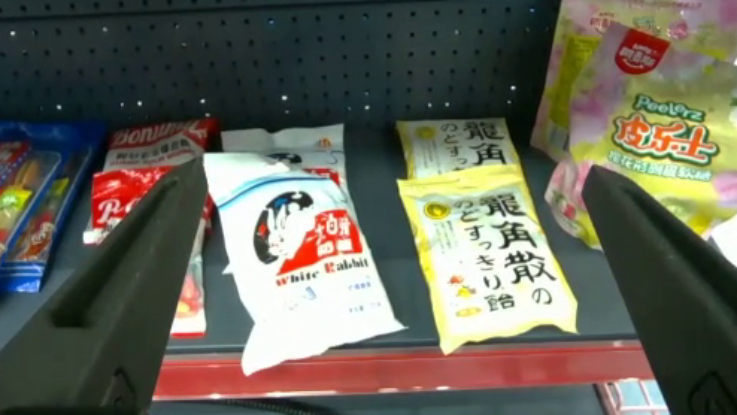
Operator: Is it the point at (555, 344) or the point at (646, 235) that's closer to the camera?
Robot: Should be the point at (646, 235).
Operator: Quick one: depth of the point at (436, 187)?
Robot: 50.6 centimeters or so.
Operator: Find which of the point at (664, 291) and the point at (254, 176) lies farther from the camera.
Robot: The point at (254, 176) is the farther one.
Operator: What's the distance from my viewpoint to the point at (710, 6)?
Robot: About 44.4 centimeters.
Operator: The point at (452, 256) closer than 110 centimeters to the lens?
Robot: yes
Operator: Any idea how far the point at (436, 187) is from the point at (555, 344)?
Robot: Approximately 18.5 centimeters.
